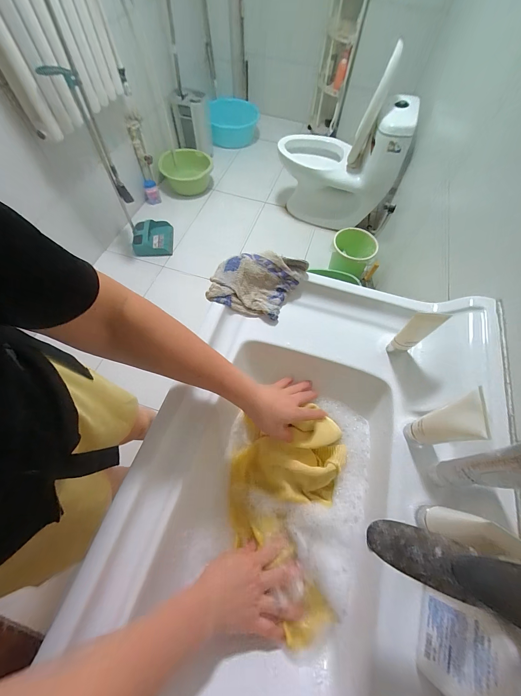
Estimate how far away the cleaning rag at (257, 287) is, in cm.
52.4
